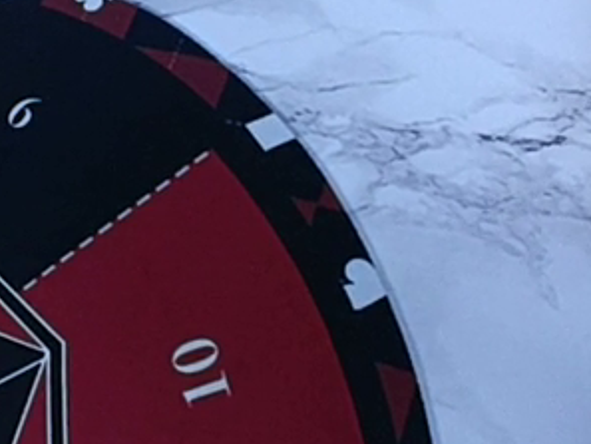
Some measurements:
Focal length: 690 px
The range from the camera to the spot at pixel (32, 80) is 24 cm.
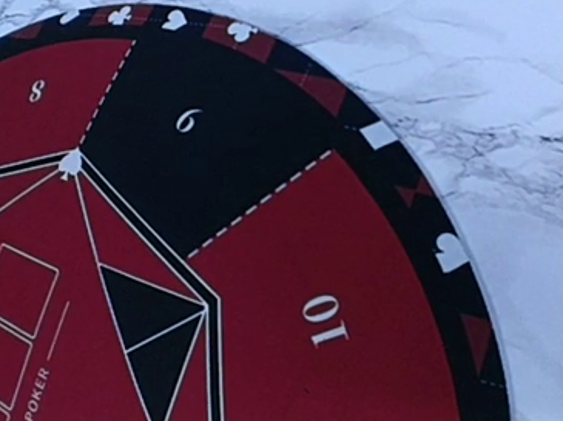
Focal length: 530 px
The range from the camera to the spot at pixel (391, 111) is 22 cm.
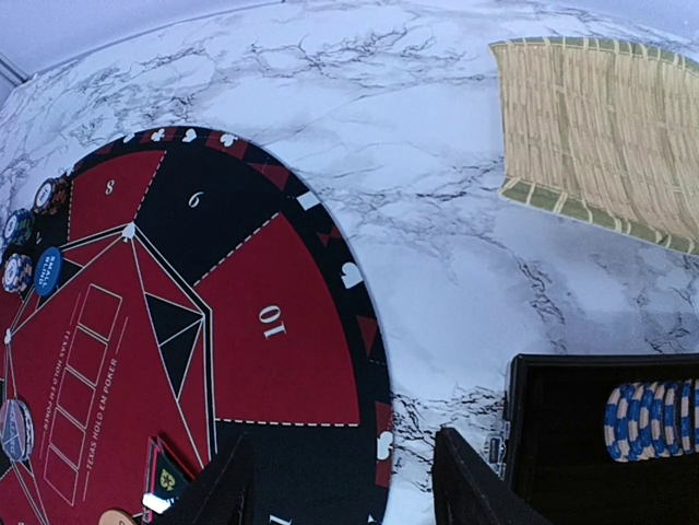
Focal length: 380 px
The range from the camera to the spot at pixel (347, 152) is 25 cm.
